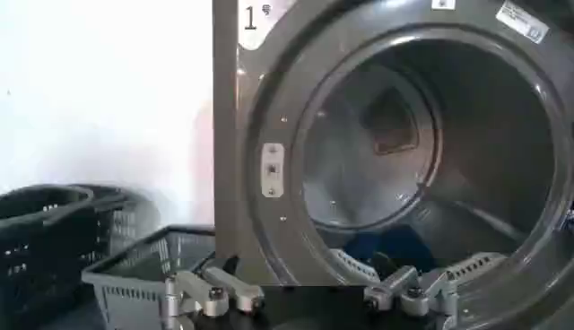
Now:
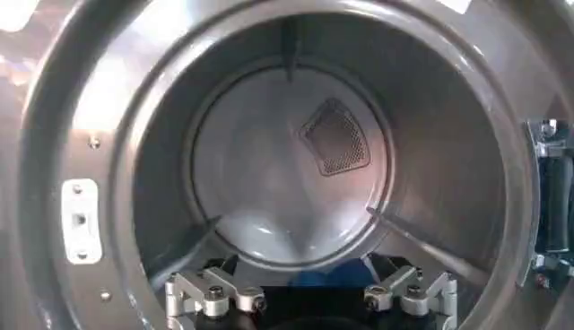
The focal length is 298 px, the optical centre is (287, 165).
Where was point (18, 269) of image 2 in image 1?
[237, 197]
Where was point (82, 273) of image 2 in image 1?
[269, 203]
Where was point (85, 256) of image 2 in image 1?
[272, 192]
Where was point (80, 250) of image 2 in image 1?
[270, 188]
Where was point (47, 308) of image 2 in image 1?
[251, 223]
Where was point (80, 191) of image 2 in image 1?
[274, 151]
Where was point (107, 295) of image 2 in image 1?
[284, 218]
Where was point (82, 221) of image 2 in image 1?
[274, 170]
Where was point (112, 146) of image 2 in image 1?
[295, 123]
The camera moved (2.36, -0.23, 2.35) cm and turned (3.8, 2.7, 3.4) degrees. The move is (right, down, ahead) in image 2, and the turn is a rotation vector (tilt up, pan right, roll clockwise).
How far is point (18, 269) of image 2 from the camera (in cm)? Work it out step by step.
In image 1: (237, 197)
Lens distortion: small
Without the rotation = (237, 197) rotated by (-3.8, -2.7, -3.4) degrees = (225, 221)
Shift in x = 225 − 18 = 207 px
Pixels from centre = 225 − 287 = -62 px
Depth = (focal length × move right − pixels from centre × move ahead) / shift = (298 × 2.36 − (-62) × 2.35) / 207 = (703.28 − (-145.7)) / 207 = 848.98 / 207 = 4.1 cm
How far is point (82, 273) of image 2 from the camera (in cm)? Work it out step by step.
In image 1: (269, 203)
Lens distortion: small
Without the rotation = (269, 203) rotated by (-3.8, -2.7, -3.4) degrees = (258, 225)
Shift in x = 258 − 82 = 176 px
Pixels from centre = 258 − 287 = -29 px
Depth = (focal length × move right − pixels from centre × move ahead) / shift = (298 × 2.36 − (-29) × 2.35) / 176 = (703.28 − (-68.15)) / 176 = 771.43 / 176 = 4.4 cm
